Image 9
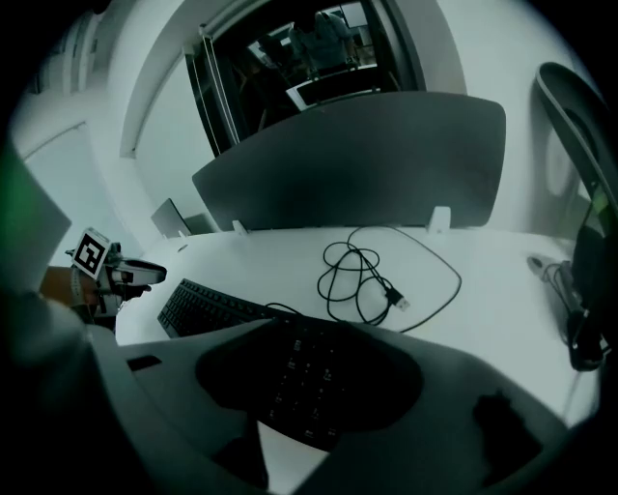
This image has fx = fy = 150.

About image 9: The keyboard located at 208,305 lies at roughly 0.216 m from the camera.
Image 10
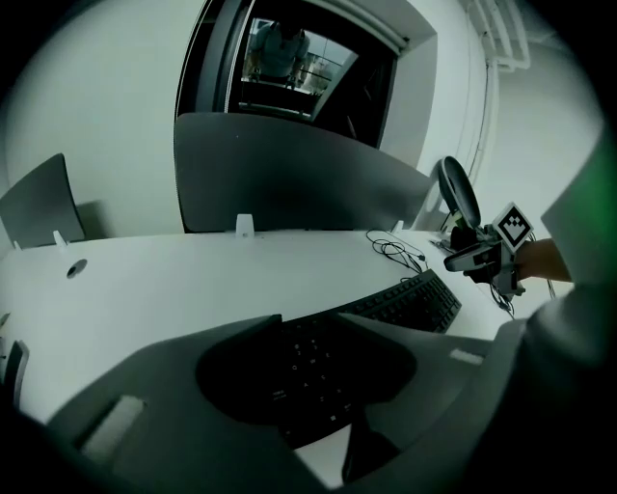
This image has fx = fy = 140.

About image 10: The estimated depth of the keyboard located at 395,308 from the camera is 0.198 m.
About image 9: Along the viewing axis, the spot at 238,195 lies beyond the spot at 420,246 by 0.138 m.
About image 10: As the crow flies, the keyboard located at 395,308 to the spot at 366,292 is 0.064 m.
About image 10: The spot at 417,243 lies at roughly 0.520 m from the camera.
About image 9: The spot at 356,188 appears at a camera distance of 0.264 m.
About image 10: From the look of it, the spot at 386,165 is 0.349 m from the camera.
